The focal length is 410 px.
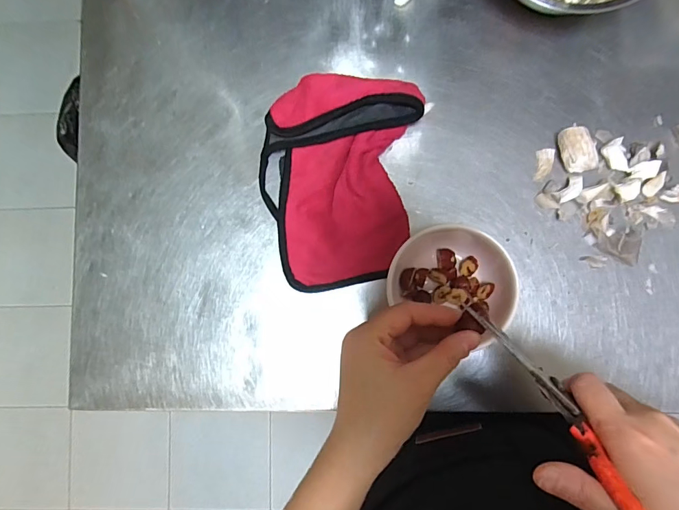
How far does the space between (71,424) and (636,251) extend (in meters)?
1.442

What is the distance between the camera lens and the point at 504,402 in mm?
399

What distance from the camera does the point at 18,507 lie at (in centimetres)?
124.8

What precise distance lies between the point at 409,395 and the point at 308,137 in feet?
0.873

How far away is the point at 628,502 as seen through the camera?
0.209 metres

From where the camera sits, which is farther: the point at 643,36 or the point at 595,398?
the point at 643,36

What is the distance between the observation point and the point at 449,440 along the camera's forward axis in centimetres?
39.7

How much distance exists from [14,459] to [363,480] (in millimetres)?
1466

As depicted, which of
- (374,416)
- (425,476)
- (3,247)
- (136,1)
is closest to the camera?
(374,416)

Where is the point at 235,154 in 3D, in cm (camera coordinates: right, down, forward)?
(-11.0, -10.7, 44.1)

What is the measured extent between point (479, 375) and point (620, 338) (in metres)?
0.147

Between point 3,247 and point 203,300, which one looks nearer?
point 203,300

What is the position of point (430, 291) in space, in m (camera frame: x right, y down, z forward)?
(0.091, 0.036, 0.405)

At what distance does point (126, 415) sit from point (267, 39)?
1.235 meters

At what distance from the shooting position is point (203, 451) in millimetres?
1138

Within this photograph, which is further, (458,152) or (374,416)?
(458,152)

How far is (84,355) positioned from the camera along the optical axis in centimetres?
44.6

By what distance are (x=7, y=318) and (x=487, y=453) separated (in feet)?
4.894

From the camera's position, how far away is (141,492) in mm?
1232

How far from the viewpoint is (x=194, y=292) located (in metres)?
0.439

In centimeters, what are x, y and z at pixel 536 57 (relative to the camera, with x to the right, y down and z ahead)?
(21.0, -21.0, 42.6)

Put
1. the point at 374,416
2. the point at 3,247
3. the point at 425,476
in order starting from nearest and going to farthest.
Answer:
the point at 374,416 < the point at 425,476 < the point at 3,247

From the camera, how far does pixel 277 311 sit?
432 millimetres
